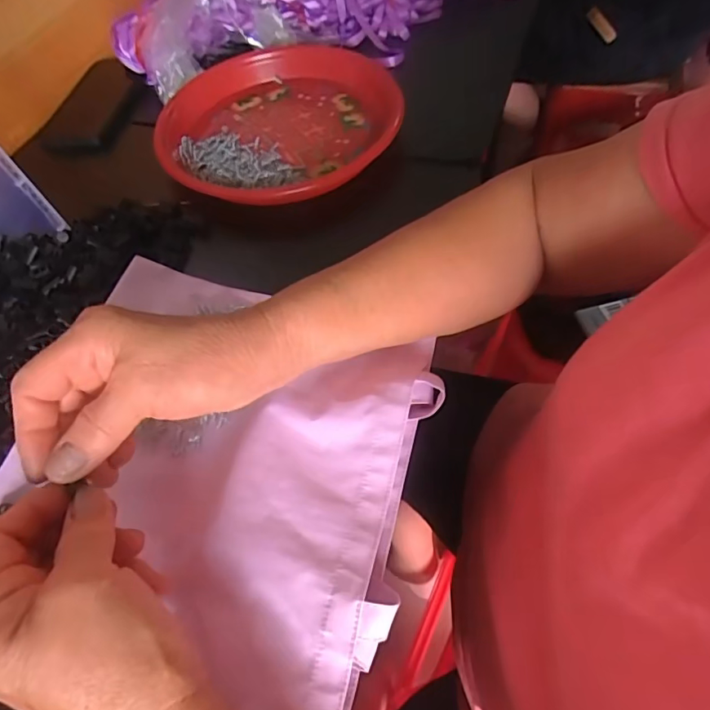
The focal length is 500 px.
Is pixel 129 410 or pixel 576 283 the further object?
pixel 576 283

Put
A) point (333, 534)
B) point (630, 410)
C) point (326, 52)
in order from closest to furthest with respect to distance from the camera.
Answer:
point (630, 410) < point (333, 534) < point (326, 52)

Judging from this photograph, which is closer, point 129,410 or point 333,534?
point 129,410

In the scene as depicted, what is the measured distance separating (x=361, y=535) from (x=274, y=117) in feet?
1.439

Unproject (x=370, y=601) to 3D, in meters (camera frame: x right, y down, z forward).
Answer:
(0.007, 0.120, 0.241)

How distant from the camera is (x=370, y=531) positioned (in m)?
0.266

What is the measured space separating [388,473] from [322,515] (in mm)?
44

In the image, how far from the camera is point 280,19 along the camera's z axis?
0.559 meters

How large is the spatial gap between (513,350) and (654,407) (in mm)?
415

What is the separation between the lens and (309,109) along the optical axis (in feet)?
1.718

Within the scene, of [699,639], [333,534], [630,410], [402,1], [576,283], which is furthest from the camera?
[402,1]

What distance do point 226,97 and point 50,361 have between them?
43.6 centimetres

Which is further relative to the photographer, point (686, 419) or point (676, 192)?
point (676, 192)

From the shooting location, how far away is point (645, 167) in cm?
25.6

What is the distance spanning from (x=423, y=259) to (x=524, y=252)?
0.224ft

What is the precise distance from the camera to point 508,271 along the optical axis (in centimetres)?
31.8

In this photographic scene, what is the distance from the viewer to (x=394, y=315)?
29.8 cm

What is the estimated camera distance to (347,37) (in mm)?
600

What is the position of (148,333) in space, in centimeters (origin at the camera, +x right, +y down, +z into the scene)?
(-9.6, -1.0, 22.8)

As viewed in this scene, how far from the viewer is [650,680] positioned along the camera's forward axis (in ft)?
0.600

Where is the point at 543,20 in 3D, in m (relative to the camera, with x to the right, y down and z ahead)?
(0.379, -0.671, 1.016)

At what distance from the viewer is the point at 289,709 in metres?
0.229

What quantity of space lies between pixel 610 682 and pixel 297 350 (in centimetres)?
19.6
